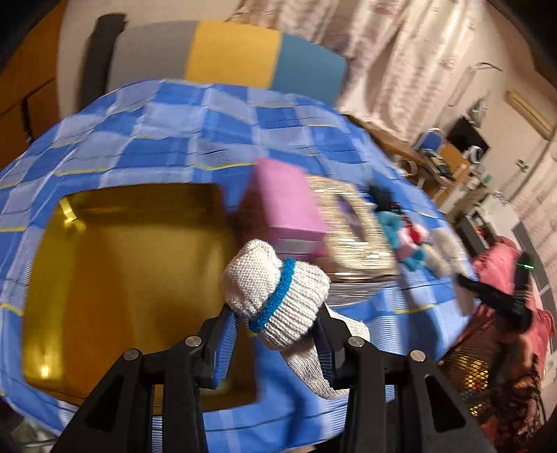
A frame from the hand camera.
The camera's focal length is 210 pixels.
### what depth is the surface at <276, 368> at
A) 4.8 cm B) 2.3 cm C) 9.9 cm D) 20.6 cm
D)

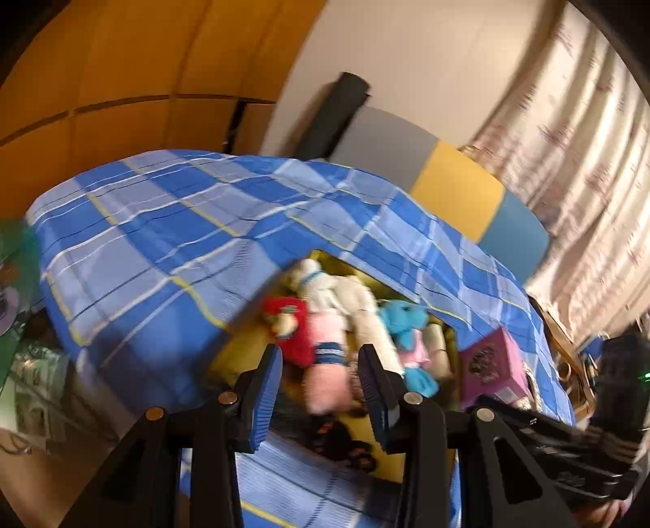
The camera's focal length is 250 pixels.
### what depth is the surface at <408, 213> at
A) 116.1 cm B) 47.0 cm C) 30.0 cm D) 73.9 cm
D)

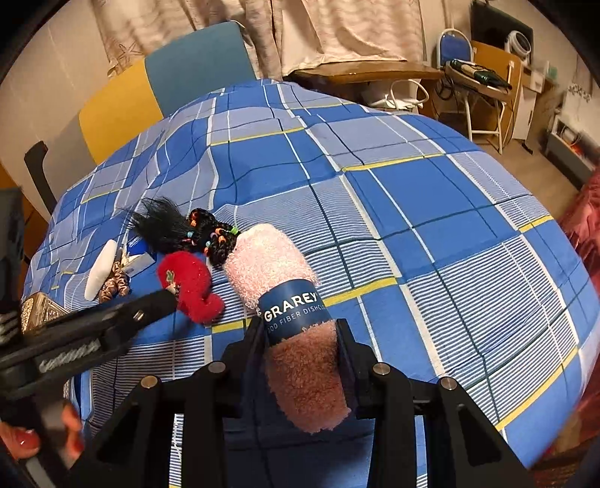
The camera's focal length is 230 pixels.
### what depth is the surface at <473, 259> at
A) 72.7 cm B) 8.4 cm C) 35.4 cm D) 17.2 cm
D)

